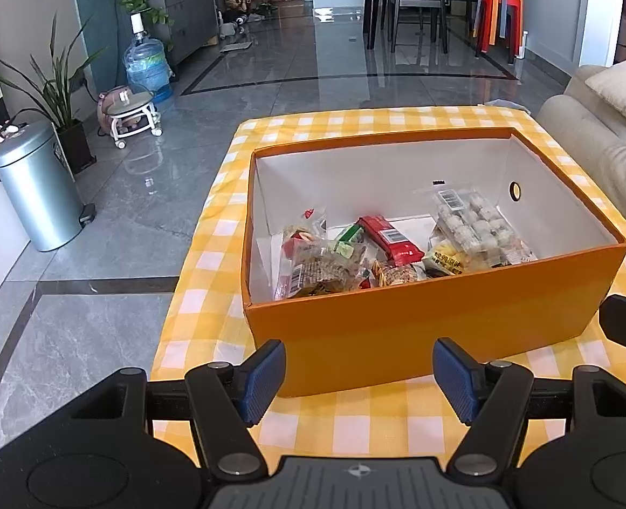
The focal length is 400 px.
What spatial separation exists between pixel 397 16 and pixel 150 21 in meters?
1.70

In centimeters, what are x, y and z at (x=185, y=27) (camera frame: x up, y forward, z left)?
(163.1, 250.1, 97.5)

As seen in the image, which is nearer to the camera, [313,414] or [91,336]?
[313,414]

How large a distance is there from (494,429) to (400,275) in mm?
270

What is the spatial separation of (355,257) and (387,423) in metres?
0.15

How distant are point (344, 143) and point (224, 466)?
0.37 meters

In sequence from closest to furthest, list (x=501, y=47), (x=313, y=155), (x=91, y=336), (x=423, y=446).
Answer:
(x=423, y=446)
(x=313, y=155)
(x=91, y=336)
(x=501, y=47)

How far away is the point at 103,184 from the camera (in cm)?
147.6

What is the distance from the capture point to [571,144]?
0.74 m

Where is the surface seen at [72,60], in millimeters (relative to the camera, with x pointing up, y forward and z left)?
(1034, 1730, 1348)

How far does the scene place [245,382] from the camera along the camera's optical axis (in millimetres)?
101

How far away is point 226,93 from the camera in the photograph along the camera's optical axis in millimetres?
2146

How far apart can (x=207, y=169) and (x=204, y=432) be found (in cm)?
147.0

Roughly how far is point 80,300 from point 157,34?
78.89 inches

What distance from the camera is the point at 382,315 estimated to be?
0.825ft

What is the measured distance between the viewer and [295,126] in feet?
2.28

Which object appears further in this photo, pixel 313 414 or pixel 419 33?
pixel 419 33

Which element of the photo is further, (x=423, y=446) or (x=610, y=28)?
(x=610, y=28)

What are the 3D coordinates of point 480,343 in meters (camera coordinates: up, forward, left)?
(-0.069, 0.287, -0.128)

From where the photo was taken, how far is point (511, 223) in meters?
0.43

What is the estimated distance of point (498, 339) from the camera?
0.29 metres

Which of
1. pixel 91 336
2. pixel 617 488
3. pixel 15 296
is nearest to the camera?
pixel 617 488

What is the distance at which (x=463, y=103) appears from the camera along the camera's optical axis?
70.91 inches
